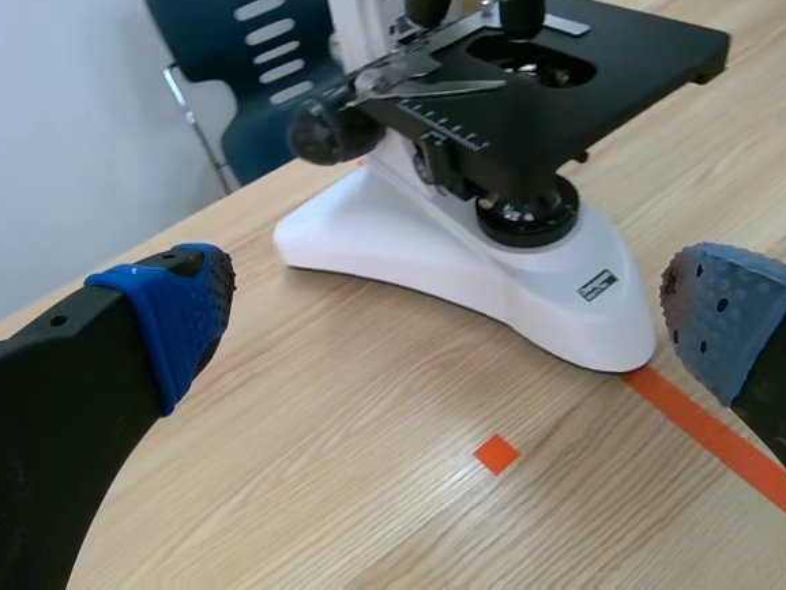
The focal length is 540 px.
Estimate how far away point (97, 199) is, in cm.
115.9
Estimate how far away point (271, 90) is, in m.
1.302
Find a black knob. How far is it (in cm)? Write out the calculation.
Position in the image: (331, 134)
Edge pixels: (305, 101), (354, 158)
Size in the image = √((354 - 305)² + (158 - 101)²) = 75 px
Real size ≈ 4.8 cm
Depth = focal length · real size / size in the image = 540 · 4.8 / 75 = 34.6 cm
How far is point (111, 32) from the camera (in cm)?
107.0
